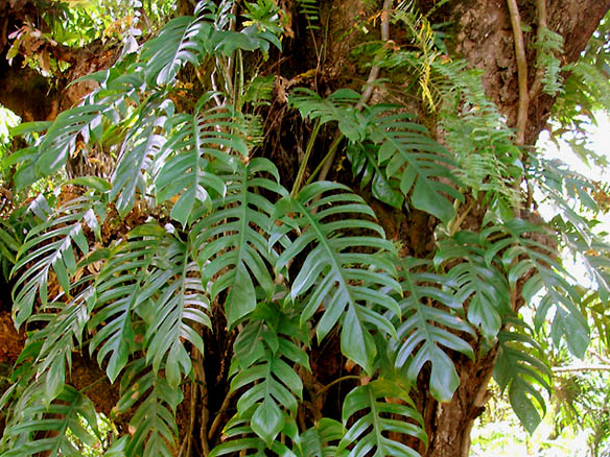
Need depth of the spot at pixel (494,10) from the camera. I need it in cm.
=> approx. 257.5 cm
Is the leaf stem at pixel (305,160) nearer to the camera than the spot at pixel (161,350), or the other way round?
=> the spot at pixel (161,350)
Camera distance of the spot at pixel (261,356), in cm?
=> approx. 207.2 cm
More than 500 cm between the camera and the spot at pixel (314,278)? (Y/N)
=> N
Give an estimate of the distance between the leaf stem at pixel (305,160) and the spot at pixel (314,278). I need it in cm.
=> approx. 46.5 cm
